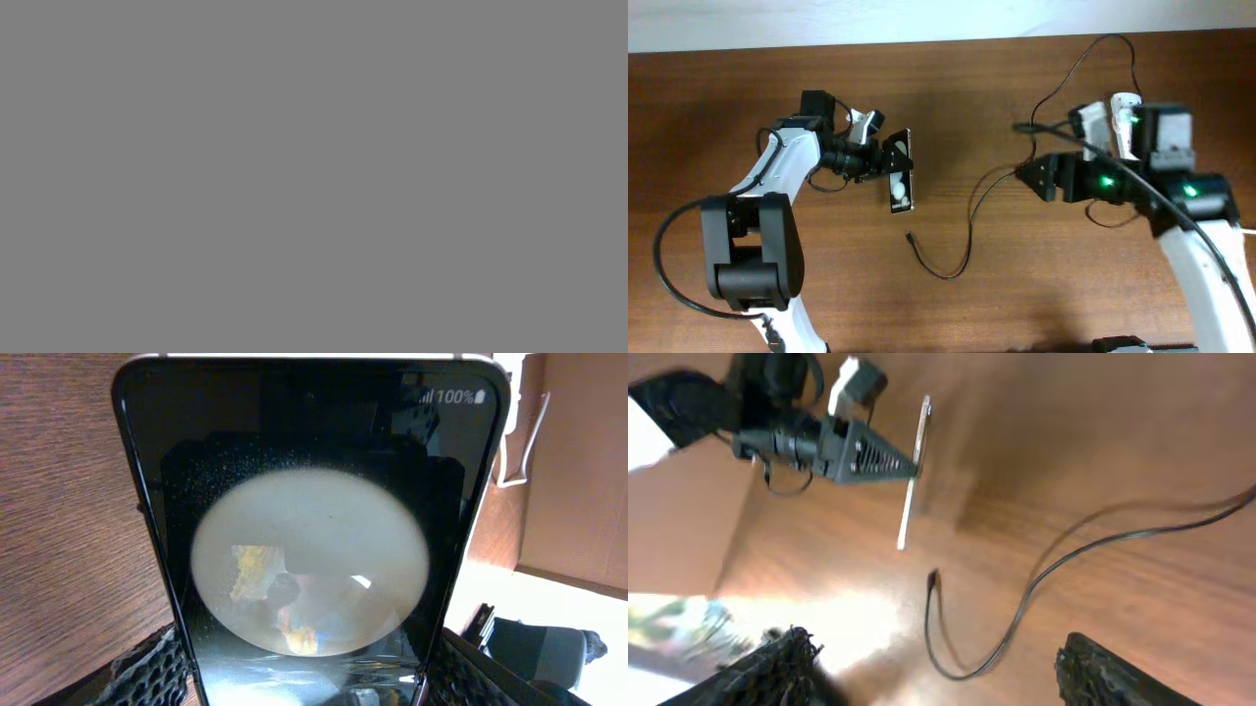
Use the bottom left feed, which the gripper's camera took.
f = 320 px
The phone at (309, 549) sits 3.6cm from the gripper's fingertips.
